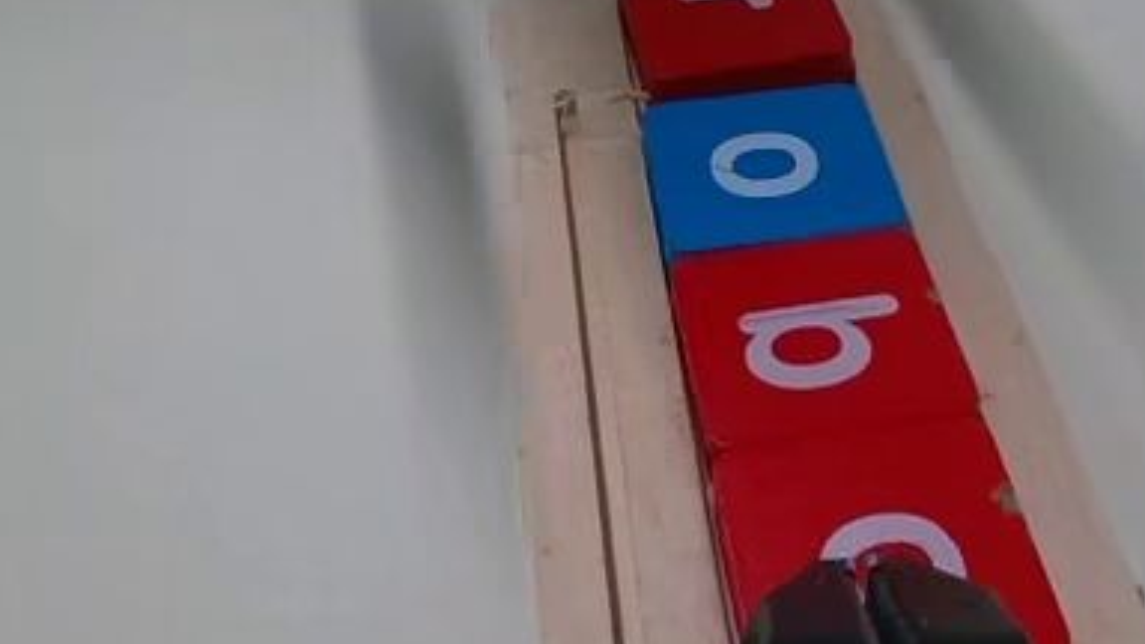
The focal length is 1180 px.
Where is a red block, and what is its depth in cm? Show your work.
Pixel: (743, 19)
Opposite edges: (627, 35), (837, 8)
Size in the image = sqrt((837 - 627)^2 + (35 - 8)^2) = 212 px
True size: about 3.0 cm
Depth = focal length * true size / size in the image = 1180 * 3.0 / 212 = 16.7 cm
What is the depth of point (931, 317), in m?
0.132
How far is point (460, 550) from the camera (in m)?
0.139
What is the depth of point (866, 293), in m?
0.130
